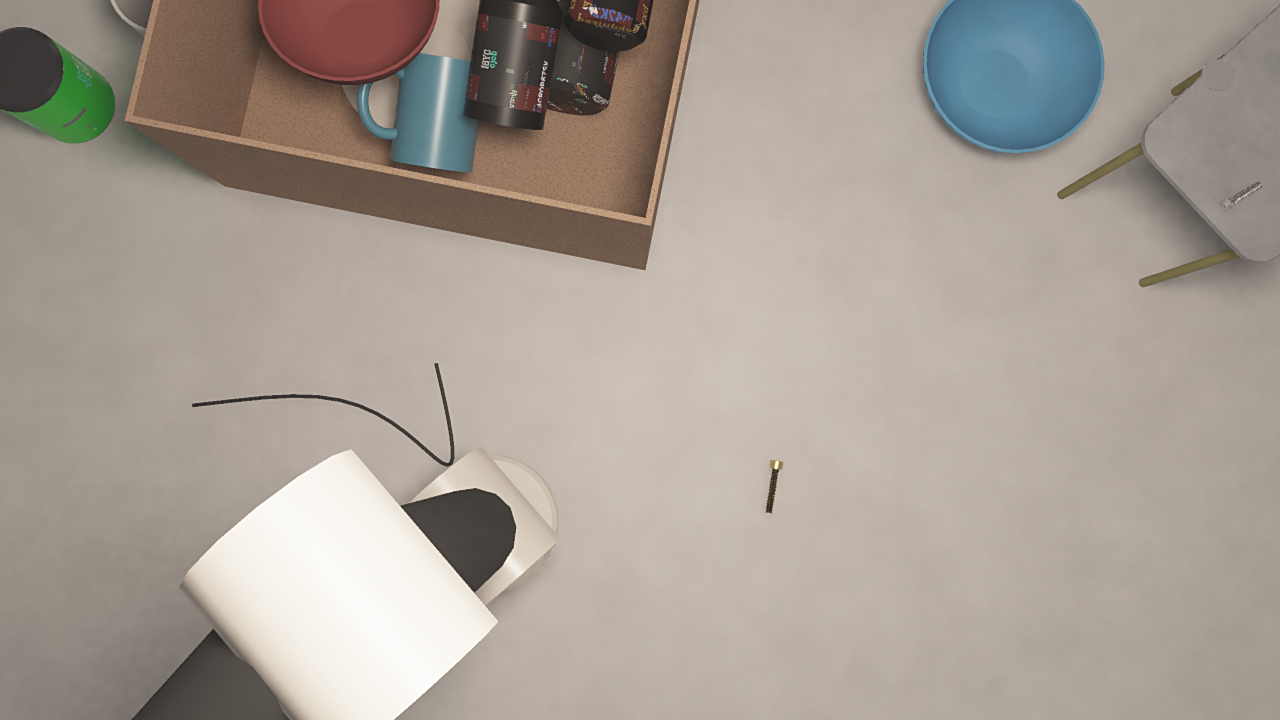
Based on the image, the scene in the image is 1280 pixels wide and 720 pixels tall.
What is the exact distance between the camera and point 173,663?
1.063 m

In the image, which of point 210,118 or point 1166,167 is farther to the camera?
point 210,118

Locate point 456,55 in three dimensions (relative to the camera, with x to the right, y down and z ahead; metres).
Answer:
(-0.172, -0.285, 1.102)

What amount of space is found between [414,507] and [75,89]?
23.68 inches

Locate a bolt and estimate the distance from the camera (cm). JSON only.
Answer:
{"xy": [772, 486], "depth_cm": 107.4}

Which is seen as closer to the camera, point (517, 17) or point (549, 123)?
point (517, 17)

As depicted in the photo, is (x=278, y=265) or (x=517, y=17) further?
(x=278, y=265)

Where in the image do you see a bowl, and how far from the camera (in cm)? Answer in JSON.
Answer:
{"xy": [1013, 71], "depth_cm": 111.1}

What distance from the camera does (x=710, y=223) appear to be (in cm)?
110.0

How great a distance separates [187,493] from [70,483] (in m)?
0.107

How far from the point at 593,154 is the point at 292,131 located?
0.924 ft

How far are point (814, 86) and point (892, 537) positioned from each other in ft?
1.403

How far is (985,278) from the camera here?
1.099 meters

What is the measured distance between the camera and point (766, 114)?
1.108m

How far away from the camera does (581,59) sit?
1022 millimetres

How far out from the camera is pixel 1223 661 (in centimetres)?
107.5

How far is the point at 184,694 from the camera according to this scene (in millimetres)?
505

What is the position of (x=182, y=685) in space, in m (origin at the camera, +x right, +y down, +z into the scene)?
(-0.198, 0.141, 0.510)

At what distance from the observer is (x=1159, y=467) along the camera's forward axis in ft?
3.570
